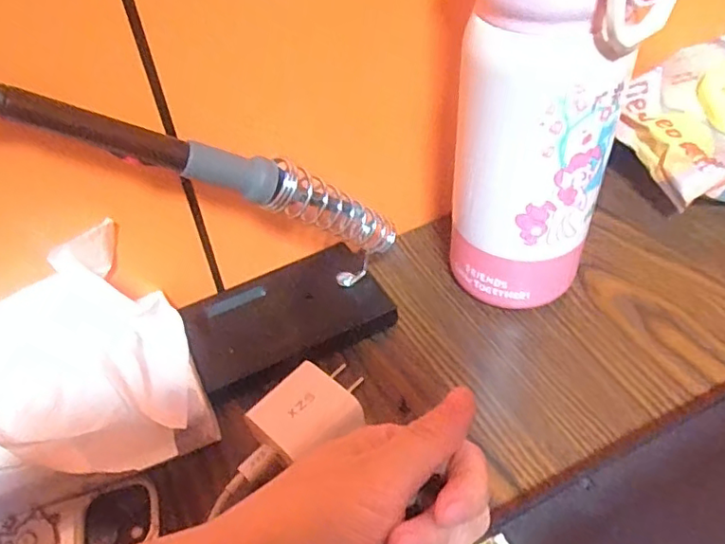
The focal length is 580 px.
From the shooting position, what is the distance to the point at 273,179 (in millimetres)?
267

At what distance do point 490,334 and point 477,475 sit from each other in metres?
0.139

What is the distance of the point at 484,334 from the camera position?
331 mm

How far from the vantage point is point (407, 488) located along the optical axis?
0.195m

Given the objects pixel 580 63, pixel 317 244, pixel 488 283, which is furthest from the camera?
pixel 317 244

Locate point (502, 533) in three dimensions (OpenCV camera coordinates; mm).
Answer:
(57, 106, 239)

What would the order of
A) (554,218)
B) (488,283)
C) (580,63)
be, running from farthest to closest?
(488,283) > (554,218) > (580,63)

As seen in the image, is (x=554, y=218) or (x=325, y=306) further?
(x=325, y=306)

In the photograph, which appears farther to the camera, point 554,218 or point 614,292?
point 614,292

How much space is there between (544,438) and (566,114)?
152mm

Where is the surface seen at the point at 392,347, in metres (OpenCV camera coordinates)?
(0.017, 0.042, 0.325)

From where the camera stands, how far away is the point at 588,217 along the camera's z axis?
0.301m

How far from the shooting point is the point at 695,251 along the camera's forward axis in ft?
1.210

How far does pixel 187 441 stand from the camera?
0.873 feet

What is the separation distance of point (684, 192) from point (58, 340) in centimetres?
35.5

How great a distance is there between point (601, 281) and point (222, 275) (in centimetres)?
22.3

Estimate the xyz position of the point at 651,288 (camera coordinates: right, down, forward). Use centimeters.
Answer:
(16.7, 1.0, 34.8)

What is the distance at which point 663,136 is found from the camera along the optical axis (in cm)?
37.5

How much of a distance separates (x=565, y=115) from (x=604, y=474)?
0.503 feet

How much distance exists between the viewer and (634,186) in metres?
0.404

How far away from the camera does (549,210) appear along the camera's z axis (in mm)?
284

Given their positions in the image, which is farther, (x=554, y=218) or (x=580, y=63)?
(x=554, y=218)
